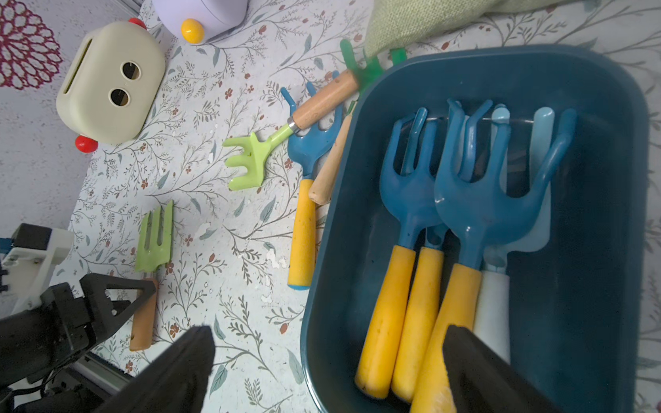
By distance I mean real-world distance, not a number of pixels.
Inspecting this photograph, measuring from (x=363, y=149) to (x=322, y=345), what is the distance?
0.145m

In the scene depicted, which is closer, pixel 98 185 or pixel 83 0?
pixel 98 185

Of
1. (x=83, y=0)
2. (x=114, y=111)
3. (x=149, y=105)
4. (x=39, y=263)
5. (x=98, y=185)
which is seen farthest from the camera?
(x=83, y=0)

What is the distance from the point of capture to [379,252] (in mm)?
239

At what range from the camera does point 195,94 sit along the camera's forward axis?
1.439 ft

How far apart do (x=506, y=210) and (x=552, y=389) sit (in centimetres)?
10.5

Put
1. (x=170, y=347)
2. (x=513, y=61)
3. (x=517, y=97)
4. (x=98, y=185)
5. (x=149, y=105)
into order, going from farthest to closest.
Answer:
1. (x=98, y=185)
2. (x=149, y=105)
3. (x=517, y=97)
4. (x=513, y=61)
5. (x=170, y=347)

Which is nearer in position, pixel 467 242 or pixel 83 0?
pixel 467 242

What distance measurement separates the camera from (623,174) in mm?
137

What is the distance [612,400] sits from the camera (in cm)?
12.3

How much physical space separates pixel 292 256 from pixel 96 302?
0.666ft

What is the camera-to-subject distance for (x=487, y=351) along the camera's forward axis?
8.3 centimetres

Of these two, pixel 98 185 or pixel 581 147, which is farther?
pixel 98 185

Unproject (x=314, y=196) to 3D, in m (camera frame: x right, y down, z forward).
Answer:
(-0.016, -0.010, 0.258)

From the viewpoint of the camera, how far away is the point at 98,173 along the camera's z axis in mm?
529

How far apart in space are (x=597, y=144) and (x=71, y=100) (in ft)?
2.078

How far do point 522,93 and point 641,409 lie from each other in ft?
0.627

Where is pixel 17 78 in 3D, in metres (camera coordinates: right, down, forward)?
(-0.620, -0.236, 0.505)

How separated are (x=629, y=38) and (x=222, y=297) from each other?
431 millimetres

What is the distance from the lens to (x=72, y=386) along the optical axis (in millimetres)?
387

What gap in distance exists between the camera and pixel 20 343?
0.768ft

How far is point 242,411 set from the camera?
0.274 metres

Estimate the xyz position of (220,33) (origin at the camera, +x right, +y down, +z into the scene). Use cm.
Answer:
(-19.2, -28.2, 44.7)
